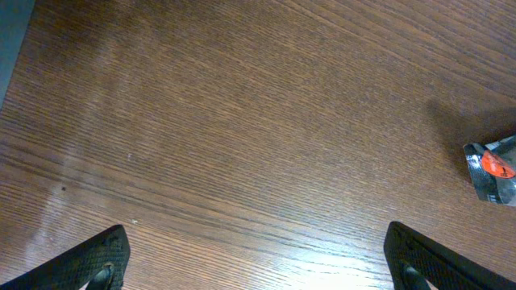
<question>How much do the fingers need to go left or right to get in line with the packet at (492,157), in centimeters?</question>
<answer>It's 16.6 centimeters to the right.</answer>
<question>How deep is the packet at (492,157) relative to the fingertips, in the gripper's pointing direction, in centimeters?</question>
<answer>Looks like 9.0 centimeters.</answer>
